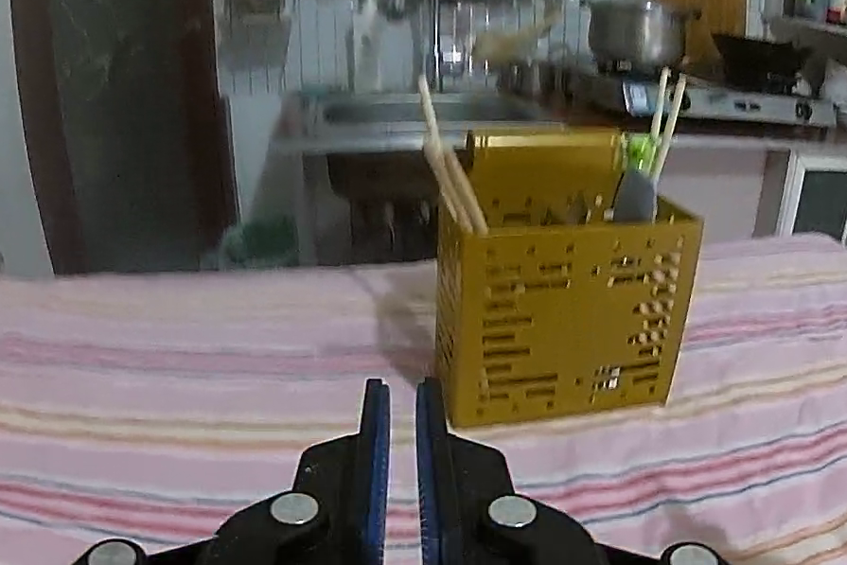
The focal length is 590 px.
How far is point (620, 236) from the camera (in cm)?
31.0
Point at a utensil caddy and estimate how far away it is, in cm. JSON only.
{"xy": [567, 313], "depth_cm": 32.5}
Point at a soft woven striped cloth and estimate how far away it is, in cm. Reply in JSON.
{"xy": [116, 408], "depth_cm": 34.6}
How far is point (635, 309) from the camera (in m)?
0.334
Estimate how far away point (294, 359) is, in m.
0.410
